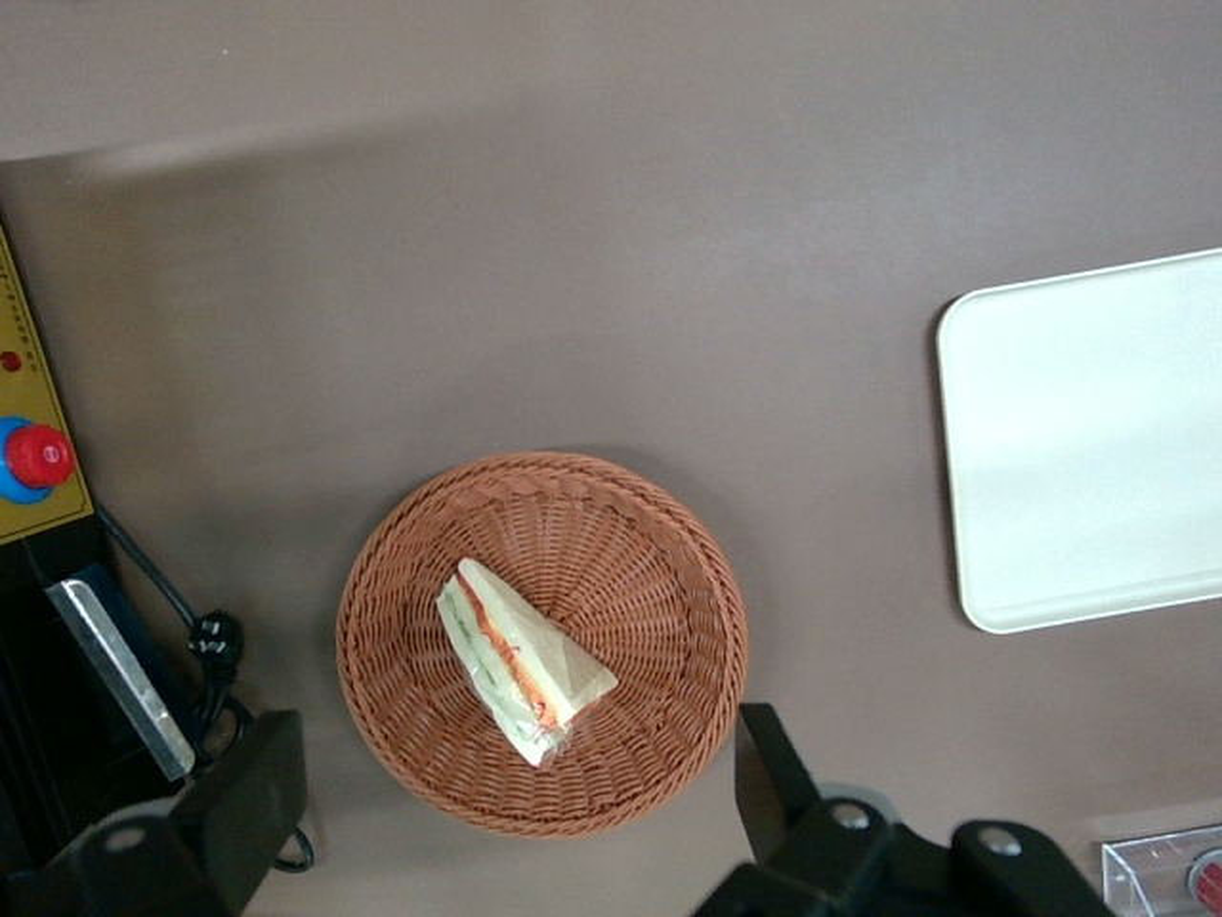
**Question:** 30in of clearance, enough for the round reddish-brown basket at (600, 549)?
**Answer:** yes

